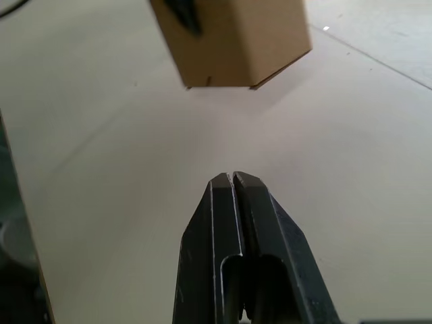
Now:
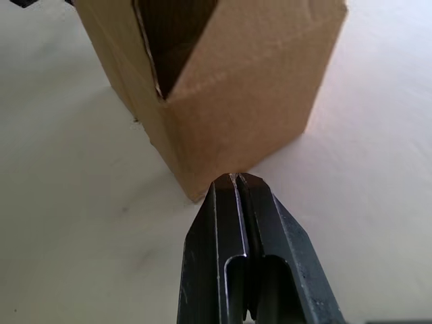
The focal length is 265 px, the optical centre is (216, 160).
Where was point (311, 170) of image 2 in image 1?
[279, 186]
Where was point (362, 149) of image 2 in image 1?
[306, 173]
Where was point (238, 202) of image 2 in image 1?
on the gripper
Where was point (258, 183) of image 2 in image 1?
on the gripper
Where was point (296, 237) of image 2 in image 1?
on the gripper
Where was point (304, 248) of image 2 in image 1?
on the gripper
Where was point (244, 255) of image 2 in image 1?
on the gripper
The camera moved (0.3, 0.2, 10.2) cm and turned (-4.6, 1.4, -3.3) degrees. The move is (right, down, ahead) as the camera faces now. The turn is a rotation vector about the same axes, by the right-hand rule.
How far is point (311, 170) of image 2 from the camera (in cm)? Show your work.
In image 1: (279, 186)
Lens distortion: small
Without the rotation = (279, 186) rotated by (4.6, -1.4, 3.3) degrees = (271, 168)
Disparity in x = 271 - 311 = -40 px
Pixels from centre = 271 - 216 = 55 px
Depth = (focal length * move right - pixels from centre * move ahead) / disparity = (265 * 0.3 - 55 * 10.2) / (-40) = (79.5 - 561) / (-40) = -481.5 / (-40) = 12.0 cm
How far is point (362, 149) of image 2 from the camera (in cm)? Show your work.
In image 1: (306, 173)
Lens distortion: small
Without the rotation = (306, 173) rotated by (4.6, -1.4, 3.3) degrees = (298, 157)
Disparity in x = 298 - 362 = -64 px
Pixels from centre = 298 - 216 = 82 px
Depth = (focal length * move right - pixels from centre * move ahead) / disparity = (265 * 0.3 - 82 * 10.2) / (-64) = (79.5 - 836.4) / (-64) = -756.9 / (-64) = 11.8 cm
